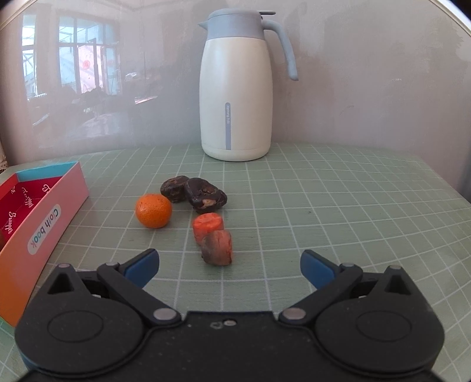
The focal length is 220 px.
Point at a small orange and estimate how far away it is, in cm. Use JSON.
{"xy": [152, 207], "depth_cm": 20.8}
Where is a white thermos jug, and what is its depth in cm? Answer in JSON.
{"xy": [236, 84], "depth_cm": 29.7}
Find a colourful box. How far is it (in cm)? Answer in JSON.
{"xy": [56, 200], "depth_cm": 19.8}
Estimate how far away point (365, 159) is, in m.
0.384
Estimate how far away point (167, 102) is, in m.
0.426
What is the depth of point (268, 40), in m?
0.346
